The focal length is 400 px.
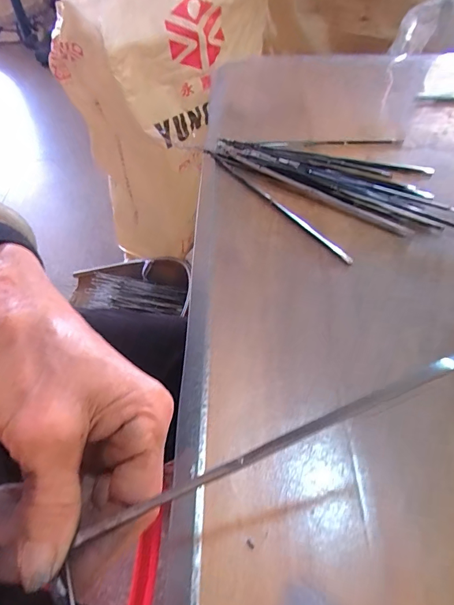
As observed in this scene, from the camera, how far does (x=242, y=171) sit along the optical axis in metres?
0.375

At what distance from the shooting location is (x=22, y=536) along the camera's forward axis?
0.154 m

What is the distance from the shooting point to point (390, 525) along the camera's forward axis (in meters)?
0.198

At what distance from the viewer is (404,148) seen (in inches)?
15.72

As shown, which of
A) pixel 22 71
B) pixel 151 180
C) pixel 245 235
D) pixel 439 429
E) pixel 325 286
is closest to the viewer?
pixel 439 429

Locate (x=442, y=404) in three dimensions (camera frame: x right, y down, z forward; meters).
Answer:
(0.129, 0.061, 0.237)

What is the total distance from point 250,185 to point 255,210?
33 mm

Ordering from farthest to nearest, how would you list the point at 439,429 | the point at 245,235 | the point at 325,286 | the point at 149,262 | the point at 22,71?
the point at 22,71 > the point at 149,262 > the point at 245,235 > the point at 325,286 > the point at 439,429

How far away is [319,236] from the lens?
1.052 ft

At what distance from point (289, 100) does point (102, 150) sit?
53.4cm

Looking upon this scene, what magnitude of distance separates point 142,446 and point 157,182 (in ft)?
2.537

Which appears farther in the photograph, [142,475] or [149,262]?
[149,262]

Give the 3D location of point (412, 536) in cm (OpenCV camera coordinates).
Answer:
(9.1, 11.5, 19.6)

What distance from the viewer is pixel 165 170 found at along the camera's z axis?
0.811m

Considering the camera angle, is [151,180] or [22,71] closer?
[151,180]

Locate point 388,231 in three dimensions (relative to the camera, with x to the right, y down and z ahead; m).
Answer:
(0.134, -0.059, 0.330)

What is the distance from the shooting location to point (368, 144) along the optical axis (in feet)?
1.312

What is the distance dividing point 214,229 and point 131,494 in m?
0.227

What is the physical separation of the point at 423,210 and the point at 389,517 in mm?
248

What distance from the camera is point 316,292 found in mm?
291

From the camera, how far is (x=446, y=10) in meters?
0.754

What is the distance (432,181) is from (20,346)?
1.191 ft

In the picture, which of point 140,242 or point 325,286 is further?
point 140,242
